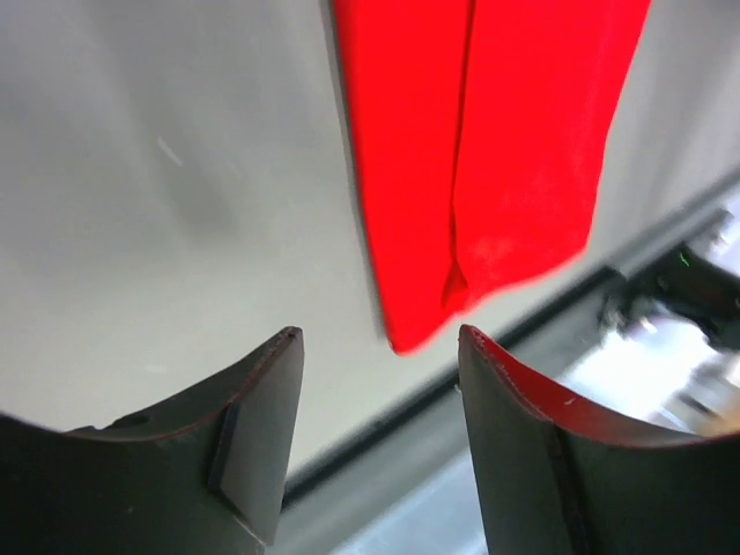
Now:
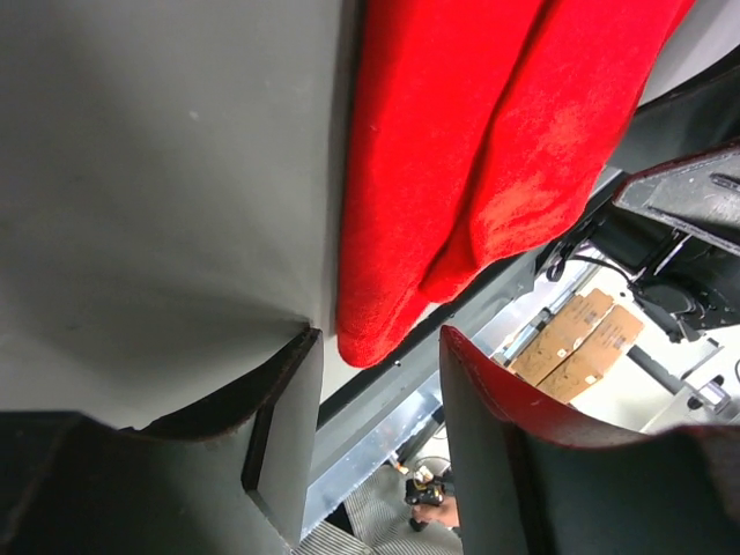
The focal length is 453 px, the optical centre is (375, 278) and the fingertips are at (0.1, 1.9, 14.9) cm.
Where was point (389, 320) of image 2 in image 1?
[415, 319]
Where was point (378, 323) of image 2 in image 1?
[407, 320]
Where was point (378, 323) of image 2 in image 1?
[407, 320]
